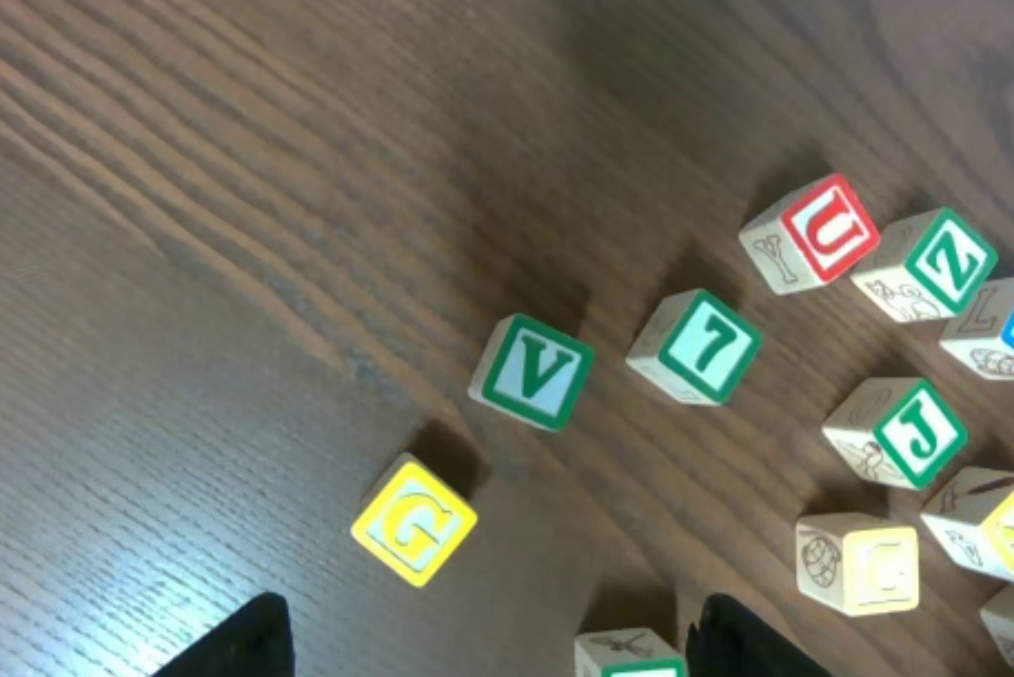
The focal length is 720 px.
teleop here, will the green-edged cube at (695, 347) fit between the pads at 0.06 m open? (yes/no) -> Yes
What's the distance to the yellow cube at (416, 524) from the camera position? -> ~0.23 m
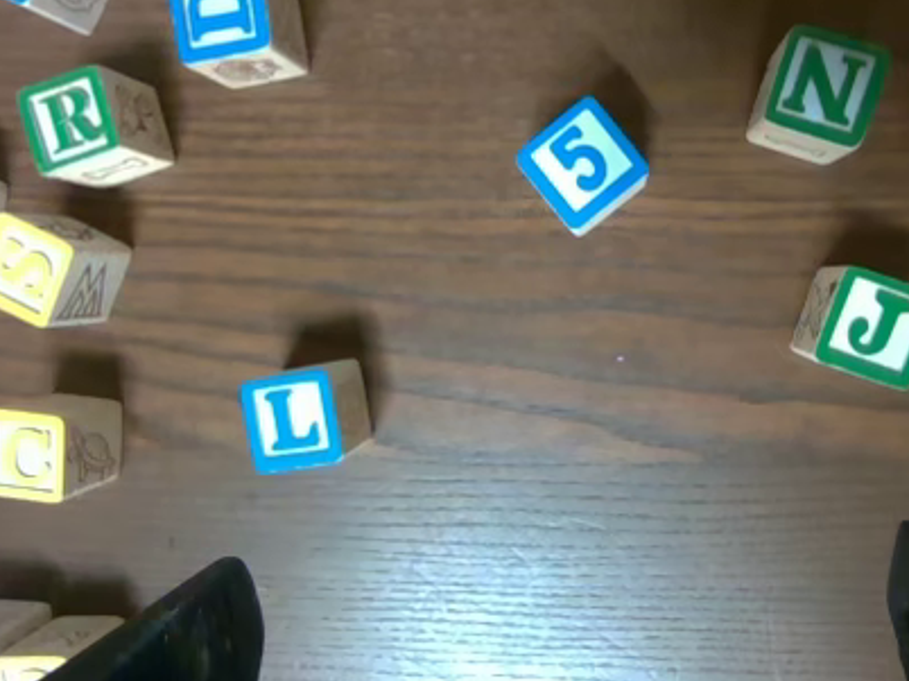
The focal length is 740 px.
teleop here, will the blue-framed cube at (582, 161) fit between the pads at 0.02 m open? (yes/no) -> No
What's the distance to the blue-framed cube at (582, 161) from the camera position? -> ~0.22 m
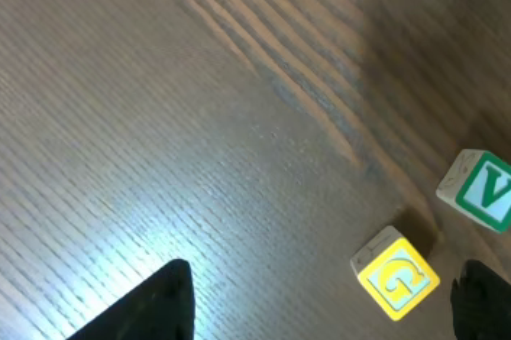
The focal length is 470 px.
What's the distance to the yellow cube at (398, 279) from the camera position? -> ~0.22 m
